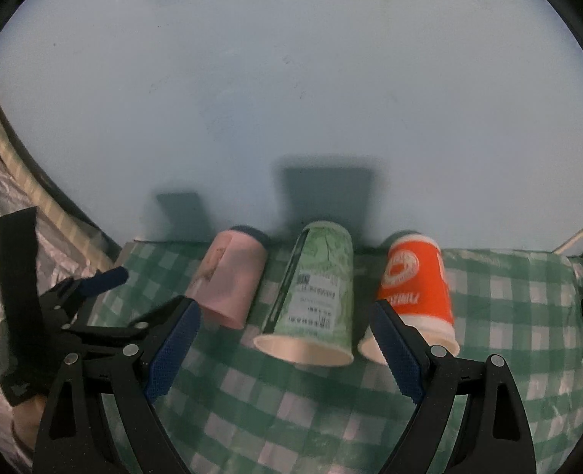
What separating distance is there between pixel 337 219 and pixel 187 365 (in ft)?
0.816

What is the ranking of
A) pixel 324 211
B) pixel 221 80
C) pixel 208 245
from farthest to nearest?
pixel 208 245
pixel 324 211
pixel 221 80

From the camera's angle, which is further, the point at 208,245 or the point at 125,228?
the point at 125,228

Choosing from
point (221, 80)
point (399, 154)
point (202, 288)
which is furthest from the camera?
point (202, 288)

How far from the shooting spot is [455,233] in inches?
8.52

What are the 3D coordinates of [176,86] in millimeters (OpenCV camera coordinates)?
(-98, -129, 154)

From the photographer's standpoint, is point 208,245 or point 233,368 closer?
point 233,368

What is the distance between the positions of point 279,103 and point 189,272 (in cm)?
27.1

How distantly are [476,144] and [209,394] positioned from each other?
354 millimetres

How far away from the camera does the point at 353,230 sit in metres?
0.257

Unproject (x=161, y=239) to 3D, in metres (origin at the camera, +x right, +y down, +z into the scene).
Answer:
(-0.243, 0.004, 0.395)

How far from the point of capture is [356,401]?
178mm

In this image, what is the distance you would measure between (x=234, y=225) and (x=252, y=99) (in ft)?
0.590

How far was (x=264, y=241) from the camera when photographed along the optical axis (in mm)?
318

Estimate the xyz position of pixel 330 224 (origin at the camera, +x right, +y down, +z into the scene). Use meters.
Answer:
(0.040, -0.013, 0.241)

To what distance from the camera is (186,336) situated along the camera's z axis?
9.1cm

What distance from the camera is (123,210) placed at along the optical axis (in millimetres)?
350

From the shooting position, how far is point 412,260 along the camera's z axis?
0.186 meters

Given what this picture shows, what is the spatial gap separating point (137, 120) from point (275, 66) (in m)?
0.160

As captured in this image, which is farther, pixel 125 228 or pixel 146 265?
pixel 125 228

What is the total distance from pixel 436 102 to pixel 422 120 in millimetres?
19

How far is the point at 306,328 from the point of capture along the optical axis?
0.159 metres

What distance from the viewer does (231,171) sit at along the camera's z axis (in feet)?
0.746
